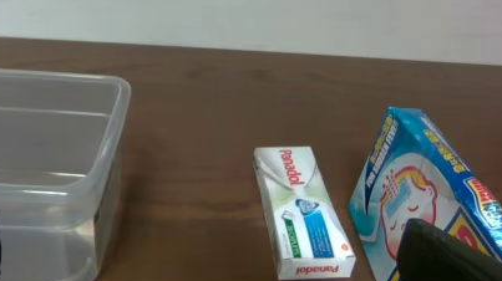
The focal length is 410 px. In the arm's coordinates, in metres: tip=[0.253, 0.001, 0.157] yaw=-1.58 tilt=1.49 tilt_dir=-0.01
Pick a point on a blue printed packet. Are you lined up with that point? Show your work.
Blue printed packet: at (445, 209)
Where the gripper would land if lowered vertically: below the picture
Error right in the picture ≈ 0.140 m
Error up in the picture ≈ 0.103 m
Picture right, in the arm's axes = (cos(yaw), sin(yaw)) = (cos(-1.58), sin(-1.58)) = (-0.009, -1.000)
Picture up, in the arm's axes = (-sin(yaw), cos(yaw)) = (1.000, -0.009)
Move = error right × picture right + error up × picture up = 0.140 × (-0.009, -1.000) + 0.103 × (1.000, -0.009) = (0.102, -0.141) m
Target = tip + move = (0.253, 0.001) + (0.102, -0.141) = (0.355, -0.140) m
Length of the move = √(0.102² + (-0.141)²) = 0.174 m
Lined up (within 0.02 m)? 0.174 ≥ 0.02, so no
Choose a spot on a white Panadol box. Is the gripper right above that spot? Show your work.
White Panadol box: at (302, 230)
Where the gripper would land if lowered vertically: below the picture
Error right in the picture ≈ 0.074 m
Error up in the picture ≈ 0.139 m
Picture right, in the arm's axes = (cos(yaw), sin(yaw)) = (cos(-1.58), sin(-1.58)) = (-0.009, -1.000)
Picture up, in the arm's axes = (-sin(yaw), cos(yaw)) = (1.000, -0.009)
Move = error right × picture right + error up × picture up = 0.074 × (-0.009, -1.000) + 0.139 × (1.000, -0.009) = (0.138, -0.075) m
Target = tip + move = (0.253, 0.001) + (0.138, -0.075) = (0.391, -0.074) m
Length of the move = √(0.138² + (-0.075)²) = 0.157 m
Lined up (within 0.02 m)? 0.157 ≥ 0.02, so no
